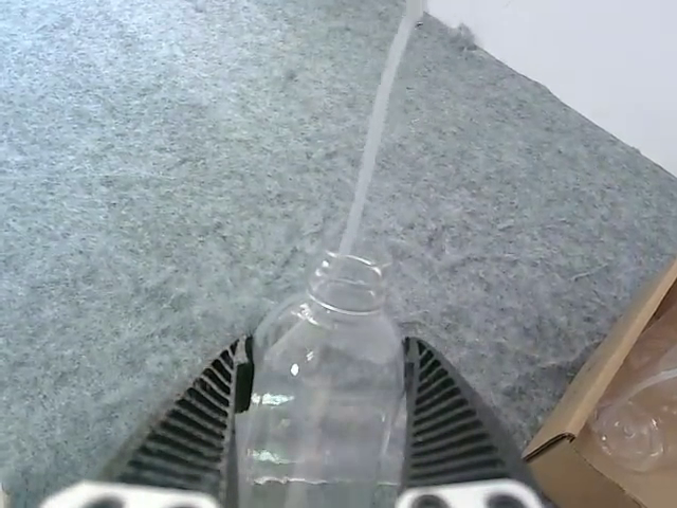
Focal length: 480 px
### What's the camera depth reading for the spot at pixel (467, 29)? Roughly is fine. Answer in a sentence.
From the lens, the spot at pixel (467, 29) is about 0.52 m away.

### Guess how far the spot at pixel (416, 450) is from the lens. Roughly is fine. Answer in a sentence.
Looking through the camera, the spot at pixel (416, 450) is about 0.09 m away.

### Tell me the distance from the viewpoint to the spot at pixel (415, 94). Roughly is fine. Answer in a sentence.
The spot at pixel (415, 94) lies at roughly 0.43 m from the camera.

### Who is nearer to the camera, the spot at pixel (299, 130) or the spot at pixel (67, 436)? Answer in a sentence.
Comparing the spot at pixel (299, 130) with the spot at pixel (67, 436), the nearer to the camera is the spot at pixel (67, 436).

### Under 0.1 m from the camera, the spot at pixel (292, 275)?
No

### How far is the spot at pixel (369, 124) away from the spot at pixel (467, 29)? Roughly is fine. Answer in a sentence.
In the real scene, the spot at pixel (369, 124) and the spot at pixel (467, 29) are separated by 0.21 m, point to point.

